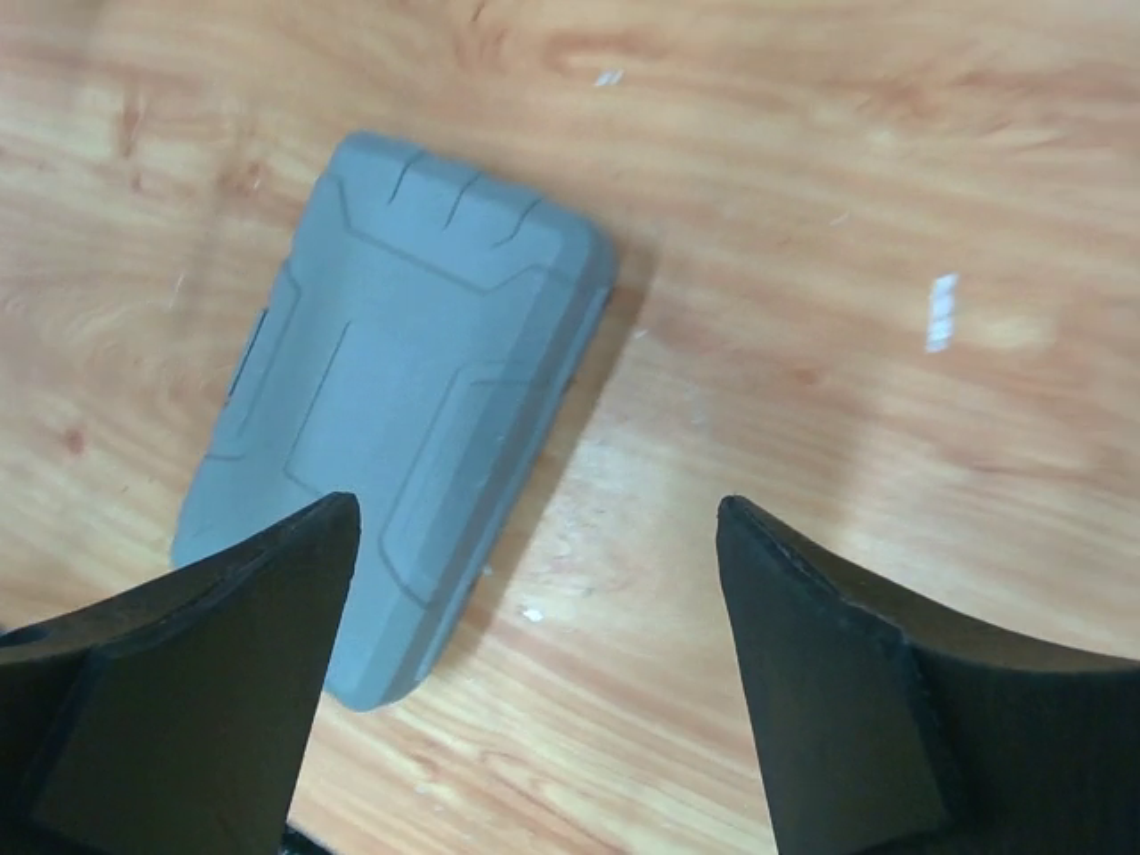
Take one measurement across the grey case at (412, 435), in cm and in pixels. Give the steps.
Actual size ≈ 12.1 cm
Edges: (242, 357), (521, 485)
Apparent size = sqrt((521 - 242)^2 + (485 - 357)^2) = 307 px
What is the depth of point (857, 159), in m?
0.246
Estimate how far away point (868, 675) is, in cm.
7.8
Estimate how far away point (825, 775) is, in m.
0.090
